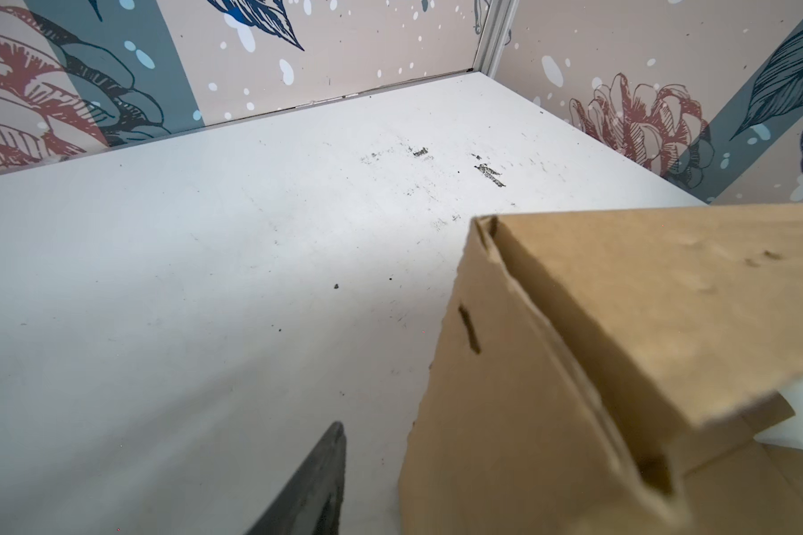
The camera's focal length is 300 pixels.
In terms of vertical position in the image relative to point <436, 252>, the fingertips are further down.
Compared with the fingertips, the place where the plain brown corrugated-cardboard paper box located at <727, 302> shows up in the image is higher.
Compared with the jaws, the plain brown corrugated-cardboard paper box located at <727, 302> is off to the right.
